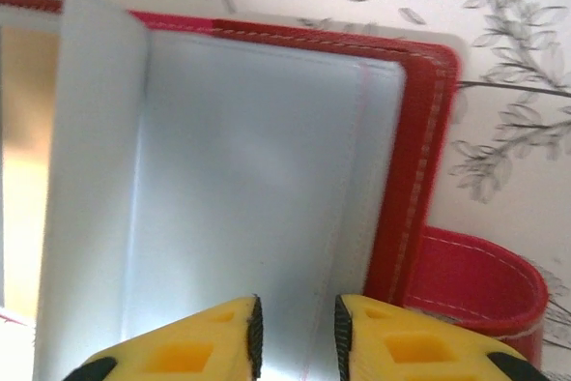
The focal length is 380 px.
How far ahead along the tool axis is the grey sleeve near (244,160) from the TCP? Reply in plain English.
Answer:
The grey sleeve near (244,160): 0.7 in.
how far to strafe and how far to raise or lower to aim at the grey sleeve near (244,160)
Reply in plain English.
Answer:
That's 0.5 in left and 1.3 in up.
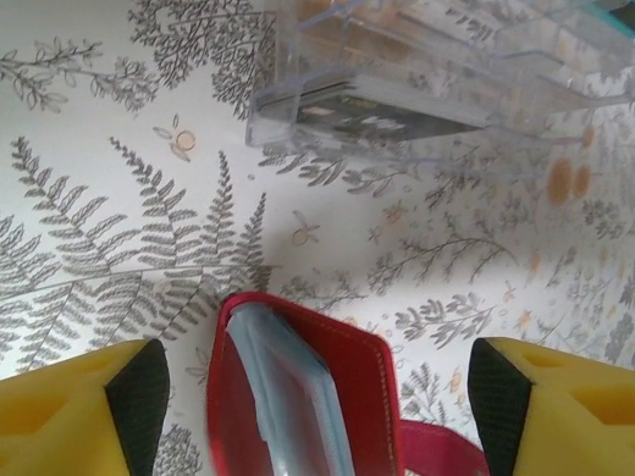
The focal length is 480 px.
How far ahead along the tool axis is the card holder near (318,381) from the TCP? Reply in plain English.
Answer:
The card holder near (318,381): 1.8 in.
